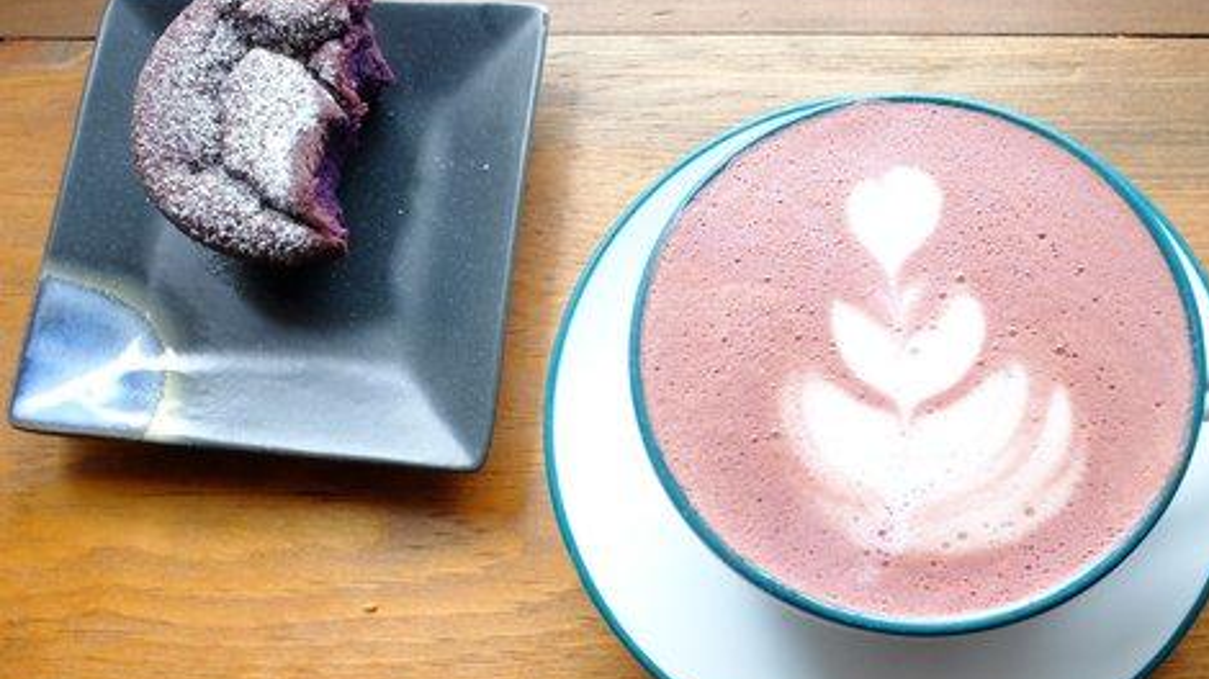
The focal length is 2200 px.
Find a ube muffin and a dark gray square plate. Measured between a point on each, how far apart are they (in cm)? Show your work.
Ube muffin: at (258, 114), depth ≈ 52.1 cm
Dark gray square plate: at (309, 322), depth ≈ 52.1 cm
Offset across the image ≈ 5.1 cm
Depth offset = 52.1 - 52.1 = 0.0 cm
Total distance = sqrt(offset across the image^2 + depth offset^2) = sqrt(5.1^2 + 0.0^2) = 5.1 cm
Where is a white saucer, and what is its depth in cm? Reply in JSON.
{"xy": [809, 651], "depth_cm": 46.6}
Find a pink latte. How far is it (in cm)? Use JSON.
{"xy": [917, 361], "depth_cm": 43.3}
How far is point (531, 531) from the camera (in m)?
0.505
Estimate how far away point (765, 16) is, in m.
0.531
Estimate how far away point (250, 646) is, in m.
0.505
